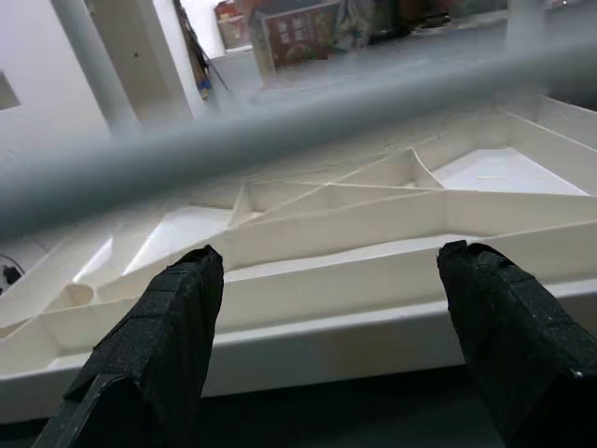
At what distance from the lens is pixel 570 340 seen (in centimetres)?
6.2

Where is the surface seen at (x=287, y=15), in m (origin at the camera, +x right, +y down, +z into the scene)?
(-0.033, -0.555, 1.036)

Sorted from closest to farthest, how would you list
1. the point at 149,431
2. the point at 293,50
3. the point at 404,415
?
1. the point at 149,431
2. the point at 404,415
3. the point at 293,50

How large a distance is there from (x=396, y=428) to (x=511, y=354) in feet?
0.389

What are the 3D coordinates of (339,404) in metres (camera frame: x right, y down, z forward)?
(0.018, 0.086, 0.179)

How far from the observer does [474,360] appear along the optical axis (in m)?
0.083

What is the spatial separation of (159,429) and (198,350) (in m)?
0.019

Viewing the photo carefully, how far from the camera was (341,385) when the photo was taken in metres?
0.185

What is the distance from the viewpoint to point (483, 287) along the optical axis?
0.262ft

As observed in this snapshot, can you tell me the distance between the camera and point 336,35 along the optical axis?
1051 mm

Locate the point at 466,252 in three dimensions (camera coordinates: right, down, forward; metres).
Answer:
(0.040, 0.008, 0.093)

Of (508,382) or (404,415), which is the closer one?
(508,382)

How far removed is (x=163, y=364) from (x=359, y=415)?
0.136m

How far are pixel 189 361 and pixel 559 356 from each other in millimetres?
65

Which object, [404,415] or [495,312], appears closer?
[495,312]

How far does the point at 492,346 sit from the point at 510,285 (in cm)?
1.3

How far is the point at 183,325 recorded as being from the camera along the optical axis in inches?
2.89

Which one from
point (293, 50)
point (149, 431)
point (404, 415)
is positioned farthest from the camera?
point (293, 50)

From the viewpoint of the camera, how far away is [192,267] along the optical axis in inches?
3.55

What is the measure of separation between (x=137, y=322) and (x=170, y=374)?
0.036 ft

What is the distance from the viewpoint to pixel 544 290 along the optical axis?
73 mm

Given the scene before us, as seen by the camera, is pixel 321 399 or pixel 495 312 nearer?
pixel 495 312

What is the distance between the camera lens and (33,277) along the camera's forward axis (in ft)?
0.911
